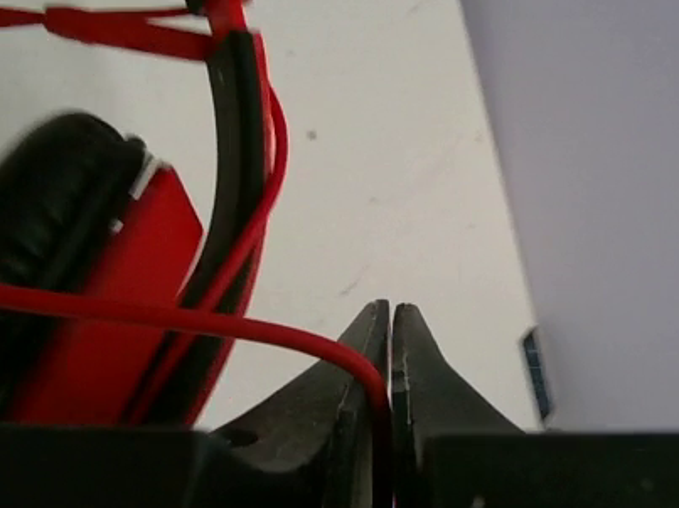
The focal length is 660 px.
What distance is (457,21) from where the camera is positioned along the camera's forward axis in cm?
54.4

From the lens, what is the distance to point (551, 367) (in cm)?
67.6

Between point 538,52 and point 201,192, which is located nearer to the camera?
point 201,192

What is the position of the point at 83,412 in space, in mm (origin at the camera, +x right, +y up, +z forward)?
(-49, -31, 134)

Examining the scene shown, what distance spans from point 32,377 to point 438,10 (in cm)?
47.7

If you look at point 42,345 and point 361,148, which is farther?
point 361,148

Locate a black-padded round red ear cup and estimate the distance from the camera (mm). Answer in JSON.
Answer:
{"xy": [32, 269], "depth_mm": 129}

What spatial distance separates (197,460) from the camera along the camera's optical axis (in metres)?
0.03

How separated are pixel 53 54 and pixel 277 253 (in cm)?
16.2

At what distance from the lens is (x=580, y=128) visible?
56.0 cm

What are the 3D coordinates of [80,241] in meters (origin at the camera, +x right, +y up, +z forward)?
(-0.051, 0.003, 0.136)

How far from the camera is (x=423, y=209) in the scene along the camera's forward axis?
512mm

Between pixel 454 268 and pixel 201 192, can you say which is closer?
pixel 201 192

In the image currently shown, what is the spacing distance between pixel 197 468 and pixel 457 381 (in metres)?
0.07

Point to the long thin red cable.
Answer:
(133, 317)

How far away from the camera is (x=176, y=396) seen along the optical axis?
0.479 ft

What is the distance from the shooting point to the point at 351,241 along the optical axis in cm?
46.0

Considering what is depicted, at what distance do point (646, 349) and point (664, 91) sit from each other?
253 mm

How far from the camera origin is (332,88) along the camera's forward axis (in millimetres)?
450
